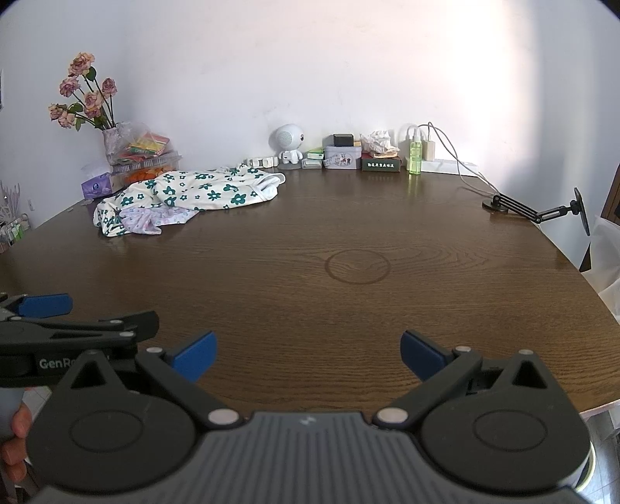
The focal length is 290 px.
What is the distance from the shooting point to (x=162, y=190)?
553mm

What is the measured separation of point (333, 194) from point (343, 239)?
0.205m

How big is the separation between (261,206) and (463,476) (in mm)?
541

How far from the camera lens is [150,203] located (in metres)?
0.540

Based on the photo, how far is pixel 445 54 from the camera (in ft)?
1.989

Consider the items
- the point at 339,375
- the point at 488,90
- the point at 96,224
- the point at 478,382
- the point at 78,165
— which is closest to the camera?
the point at 478,382

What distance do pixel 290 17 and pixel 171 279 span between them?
2.722 ft

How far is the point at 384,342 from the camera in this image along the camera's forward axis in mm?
230

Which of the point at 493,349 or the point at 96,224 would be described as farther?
the point at 96,224

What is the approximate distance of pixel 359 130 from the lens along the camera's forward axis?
2.602 ft

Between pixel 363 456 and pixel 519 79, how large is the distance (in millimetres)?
1012

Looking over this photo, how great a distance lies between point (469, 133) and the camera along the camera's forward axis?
0.712m

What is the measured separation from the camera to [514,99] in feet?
2.002

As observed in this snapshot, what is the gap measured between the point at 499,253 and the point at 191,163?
99.8 centimetres

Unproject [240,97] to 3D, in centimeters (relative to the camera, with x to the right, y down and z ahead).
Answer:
(-23.0, -53.8, 80.2)

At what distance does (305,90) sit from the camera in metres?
0.759

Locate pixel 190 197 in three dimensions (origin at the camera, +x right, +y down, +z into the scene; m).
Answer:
(-0.246, -0.134, 0.536)

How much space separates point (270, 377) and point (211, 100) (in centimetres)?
93.7

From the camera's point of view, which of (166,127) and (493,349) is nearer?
(493,349)

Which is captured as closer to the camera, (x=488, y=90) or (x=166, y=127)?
(x=488, y=90)

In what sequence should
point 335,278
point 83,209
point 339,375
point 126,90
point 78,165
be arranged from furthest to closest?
point 78,165 → point 126,90 → point 83,209 → point 335,278 → point 339,375

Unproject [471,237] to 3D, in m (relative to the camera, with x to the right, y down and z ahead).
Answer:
(0.241, -0.038, 0.388)

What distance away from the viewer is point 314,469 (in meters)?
0.041
